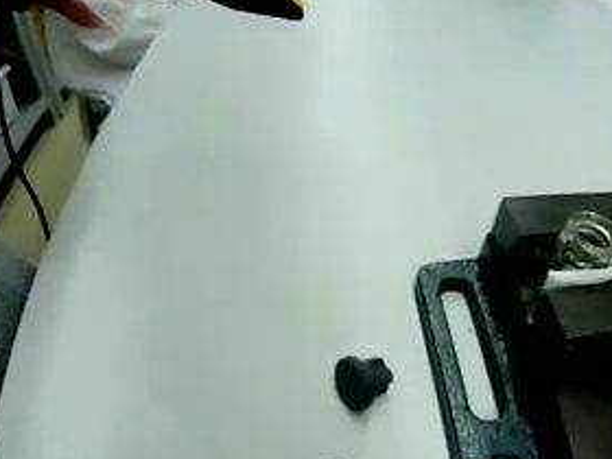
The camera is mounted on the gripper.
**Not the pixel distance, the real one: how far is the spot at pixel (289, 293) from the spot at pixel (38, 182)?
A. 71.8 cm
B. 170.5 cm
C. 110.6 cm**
B

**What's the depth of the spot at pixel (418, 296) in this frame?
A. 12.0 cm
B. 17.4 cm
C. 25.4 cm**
B

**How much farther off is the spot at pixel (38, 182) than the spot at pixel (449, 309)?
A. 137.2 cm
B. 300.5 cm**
A

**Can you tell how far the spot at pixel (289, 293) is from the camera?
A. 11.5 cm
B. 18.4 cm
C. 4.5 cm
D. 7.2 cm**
B

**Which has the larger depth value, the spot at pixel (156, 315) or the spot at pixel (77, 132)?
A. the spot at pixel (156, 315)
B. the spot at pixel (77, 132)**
B

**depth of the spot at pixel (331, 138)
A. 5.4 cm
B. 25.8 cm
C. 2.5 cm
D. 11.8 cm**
B

